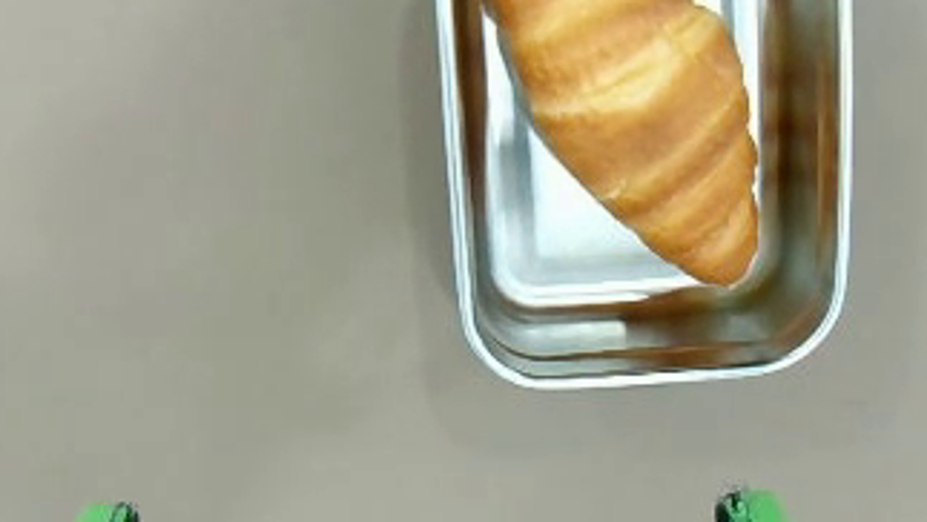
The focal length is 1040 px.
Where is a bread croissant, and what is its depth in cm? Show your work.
Pixel: (629, 73)
Opposite edges: (556, 157), (704, 9)
Size in the image = sqrt((704 - 556)**2 + (157 - 9)**2) = 209 px
Real size ~ 6.7 cm
Depth = focal length * real size / size in the image = 1040 * 6.7 / 209 = 33.3 cm
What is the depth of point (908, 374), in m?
0.383
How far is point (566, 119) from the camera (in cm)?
31.9
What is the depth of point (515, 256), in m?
0.375
